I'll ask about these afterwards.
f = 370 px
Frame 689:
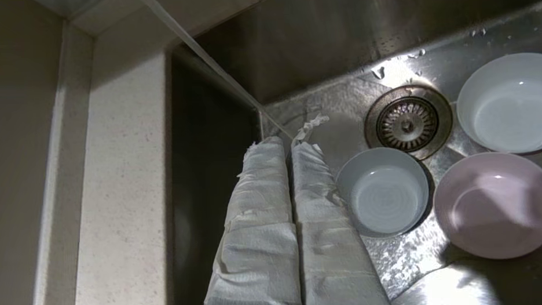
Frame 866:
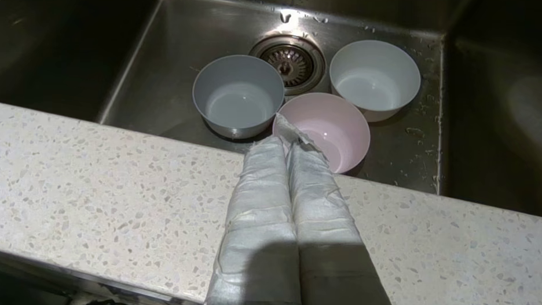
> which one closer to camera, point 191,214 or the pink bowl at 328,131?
Point 191,214.
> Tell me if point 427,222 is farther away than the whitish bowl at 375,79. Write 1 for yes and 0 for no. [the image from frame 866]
0
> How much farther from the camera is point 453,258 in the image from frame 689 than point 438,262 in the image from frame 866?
9.6 inches.
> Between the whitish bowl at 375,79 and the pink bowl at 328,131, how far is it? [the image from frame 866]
4.8 inches.
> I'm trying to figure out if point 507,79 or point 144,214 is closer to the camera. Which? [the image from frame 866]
Point 144,214.
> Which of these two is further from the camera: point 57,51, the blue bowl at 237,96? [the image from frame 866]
The blue bowl at 237,96.
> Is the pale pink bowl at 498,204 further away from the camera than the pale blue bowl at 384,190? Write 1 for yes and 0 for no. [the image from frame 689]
0
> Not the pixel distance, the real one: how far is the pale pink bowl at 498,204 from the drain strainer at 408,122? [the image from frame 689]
6.1 inches.
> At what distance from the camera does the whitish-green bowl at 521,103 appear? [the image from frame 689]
18.5 inches.
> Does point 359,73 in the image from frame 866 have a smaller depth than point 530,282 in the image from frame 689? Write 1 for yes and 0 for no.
0
